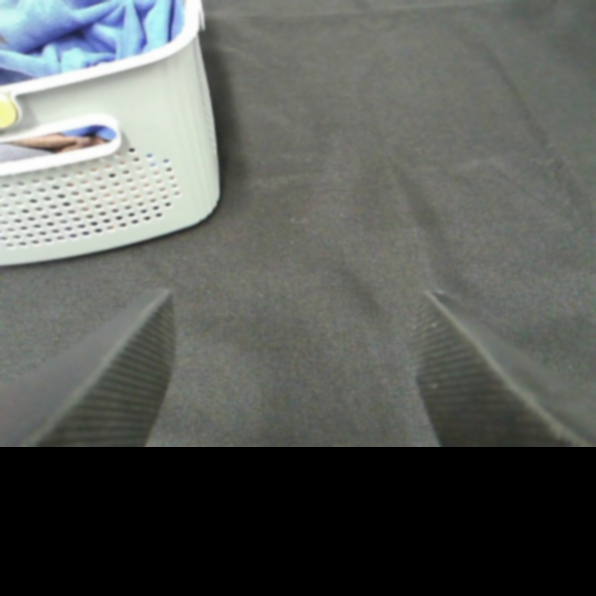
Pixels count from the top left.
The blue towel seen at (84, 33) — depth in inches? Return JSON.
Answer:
{"answer_in": 16.3}
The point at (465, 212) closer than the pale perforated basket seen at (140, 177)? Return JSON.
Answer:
{"answer": false}
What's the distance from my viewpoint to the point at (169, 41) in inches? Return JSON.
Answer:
{"answer_in": 15.9}
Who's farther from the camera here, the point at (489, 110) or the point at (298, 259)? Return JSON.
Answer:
{"answer": "point at (489, 110)"}
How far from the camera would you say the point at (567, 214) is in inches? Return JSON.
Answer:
{"answer_in": 15.9}
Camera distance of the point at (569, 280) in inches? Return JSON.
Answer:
{"answer_in": 14.6}
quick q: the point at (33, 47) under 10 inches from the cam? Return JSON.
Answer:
{"answer": false}
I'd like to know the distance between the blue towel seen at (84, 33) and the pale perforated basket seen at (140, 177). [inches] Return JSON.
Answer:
{"answer_in": 5.7}
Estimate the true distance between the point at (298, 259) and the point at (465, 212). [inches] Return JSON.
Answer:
{"answer_in": 5.0}
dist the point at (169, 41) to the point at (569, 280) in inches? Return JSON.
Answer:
{"answer_in": 12.4}
